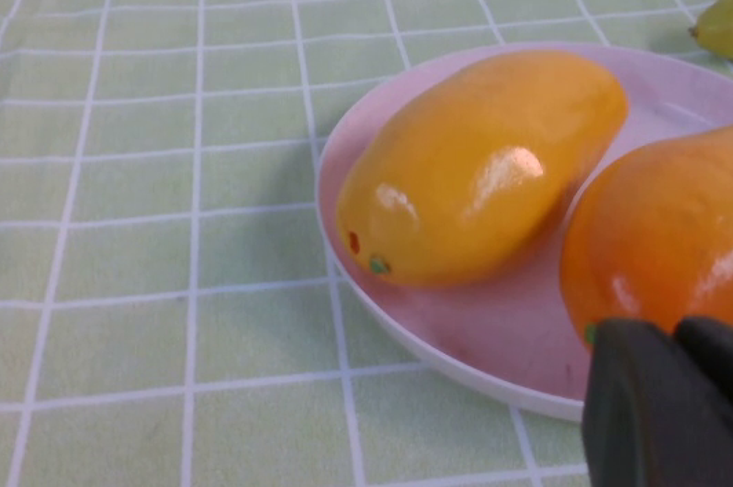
Q: How much distance lies between the glossy fruit near x=459, y=186 and the pink plate near x=502, y=337, point to point? Round it. Reply in plain English.
A: That's roughly 2 inches.
Q: From where this photo was taken, how far away is the glossy fruit near x=459, y=186? Round it. Reply in plain English.
A: 10 inches, roughly.
Q: Could you tell me whether the glossy fruit near x=459, y=186 would fit into a gap 1.5 inches wide?
A: No
Q: Give me the depth of the pink plate. Round it. Reply in plain English.
A: It's 10 inches away.
